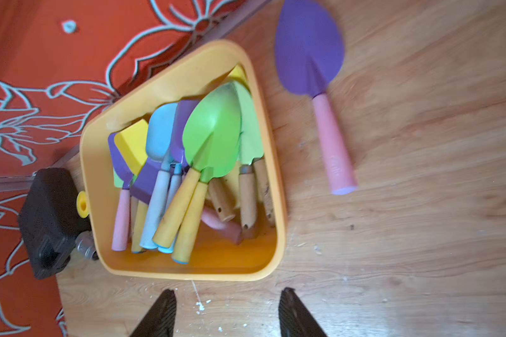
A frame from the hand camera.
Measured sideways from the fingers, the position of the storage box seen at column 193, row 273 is 4.5 cm left.
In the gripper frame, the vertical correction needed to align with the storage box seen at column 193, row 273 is 13.3 cm down.
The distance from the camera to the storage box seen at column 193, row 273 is 27.0 cm.
